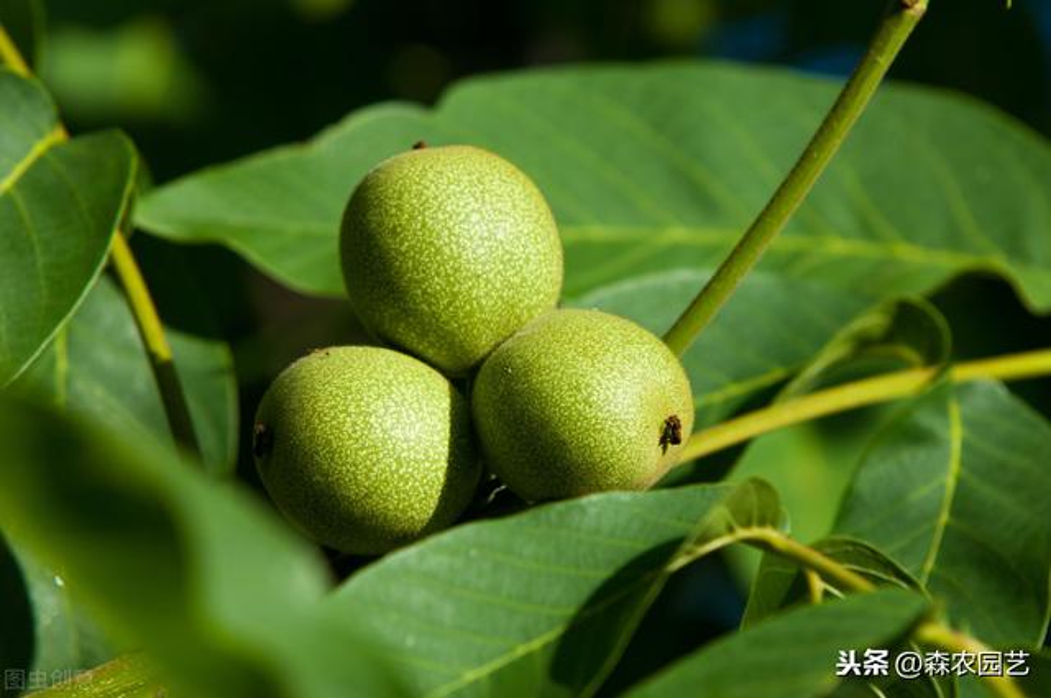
[request] Edge to edge, how wide is the green walnut fruit at x=449, y=253 (mm)?
[reply] 43 mm.
[request] Estimate depth: the green walnut fruit at x=449, y=253. I need it in mm.
[reply] 450 mm.
